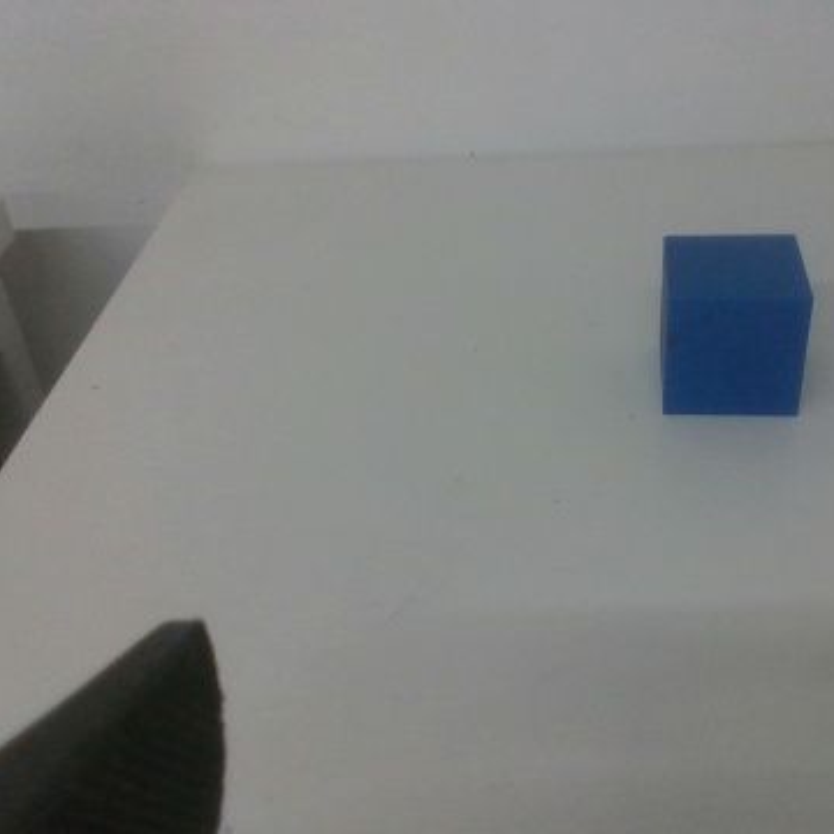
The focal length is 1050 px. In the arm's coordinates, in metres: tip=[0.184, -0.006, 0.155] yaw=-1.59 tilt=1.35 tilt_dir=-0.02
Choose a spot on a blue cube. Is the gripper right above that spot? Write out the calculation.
Blue cube: at (735, 325)
Spot straight below the gripper: below the image
Offset right in the image: about 0.071 m
Offset up in the image: about 0.231 m
Image right, in the arm's axes = (cos(yaw), sin(yaw)) = (cos(-1.59), sin(-1.59)) = (-0.019, -1.000)
Image up, in the arm's axes = (-sin(yaw), cos(yaw)) = (1.000, -0.019)
Move = offset right * image right + offset up * image up = 0.071 * (-0.019, -1.000) + 0.231 * (1.000, -0.019) = (0.230, -0.075) m
Goal = tip + move = (0.184, -0.006) + (0.230, -0.075) = (0.414, -0.081) m
Length of the move = sqrt(0.230^2 + (-0.075)^2) = 0.242 m
Lined up (within 0.02 m)? 0.242 >= 0.02, so no
